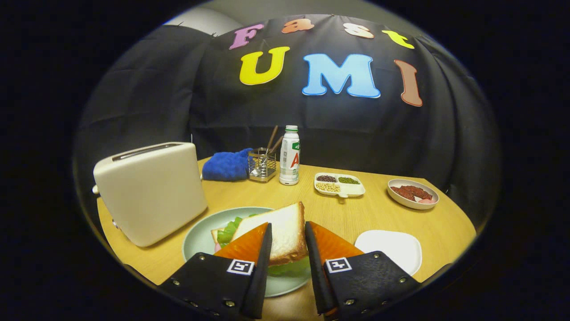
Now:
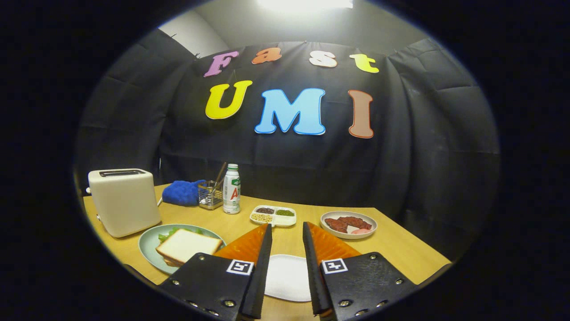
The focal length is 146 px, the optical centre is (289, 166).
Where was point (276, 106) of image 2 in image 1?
[323, 69]
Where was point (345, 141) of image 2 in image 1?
[399, 107]
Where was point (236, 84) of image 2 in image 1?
[271, 51]
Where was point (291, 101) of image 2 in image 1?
[339, 65]
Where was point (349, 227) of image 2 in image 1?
[414, 197]
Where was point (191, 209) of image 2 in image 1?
[240, 184]
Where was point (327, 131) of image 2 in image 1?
[382, 95]
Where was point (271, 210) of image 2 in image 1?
[332, 178]
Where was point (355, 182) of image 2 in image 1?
[409, 150]
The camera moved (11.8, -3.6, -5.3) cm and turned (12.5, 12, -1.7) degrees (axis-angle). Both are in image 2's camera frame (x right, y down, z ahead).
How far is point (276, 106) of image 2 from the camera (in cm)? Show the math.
Match in image 1: (323, 69)
Lens distortion: too large to triangulate
Depth by eye ≈ 69.3 cm
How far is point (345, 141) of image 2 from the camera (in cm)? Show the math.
Match in image 1: (399, 107)
Lens distortion: too large to triangulate
Depth by eye ≈ 67.0 cm
